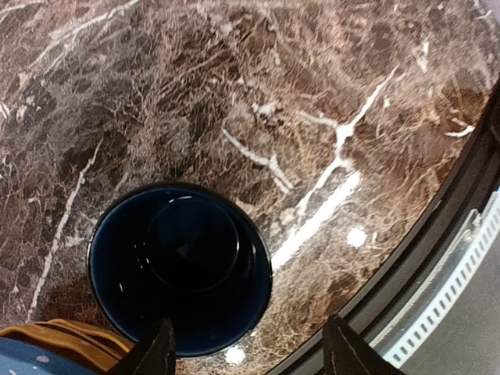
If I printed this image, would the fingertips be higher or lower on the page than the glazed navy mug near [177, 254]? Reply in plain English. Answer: The fingertips are lower in the image.
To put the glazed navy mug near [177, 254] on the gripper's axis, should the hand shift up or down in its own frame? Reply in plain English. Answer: In the gripper's frame, the vertical direction toward the glazed navy mug near [177, 254] is down.
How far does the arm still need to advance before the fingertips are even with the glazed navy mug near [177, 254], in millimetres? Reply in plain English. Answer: Counting only the direction the gripper points, the glazed navy mug near [177, 254] is ahead of the jaw tips by 93 mm.
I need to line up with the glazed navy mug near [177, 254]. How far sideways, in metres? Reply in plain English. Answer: Laterally, the glazed navy mug near [177, 254] lies away from the gripper tips by 0.052 m to the left.
